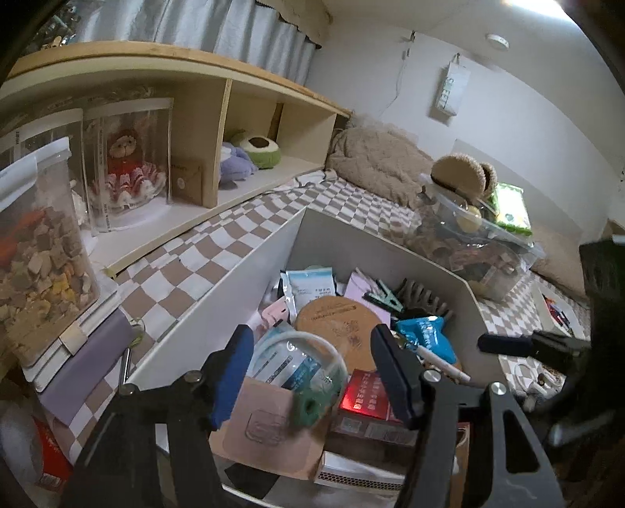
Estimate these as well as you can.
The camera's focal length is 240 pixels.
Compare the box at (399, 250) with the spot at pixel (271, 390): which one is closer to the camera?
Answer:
The spot at pixel (271, 390)
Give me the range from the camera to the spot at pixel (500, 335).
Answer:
0.155 meters
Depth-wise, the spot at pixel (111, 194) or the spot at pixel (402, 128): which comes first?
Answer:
The spot at pixel (111, 194)
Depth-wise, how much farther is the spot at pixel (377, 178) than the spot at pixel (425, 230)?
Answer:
0.384 meters
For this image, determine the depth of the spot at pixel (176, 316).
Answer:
0.246 meters
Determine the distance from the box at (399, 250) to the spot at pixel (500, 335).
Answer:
0.183 meters
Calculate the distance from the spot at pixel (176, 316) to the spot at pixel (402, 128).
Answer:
1.303 meters
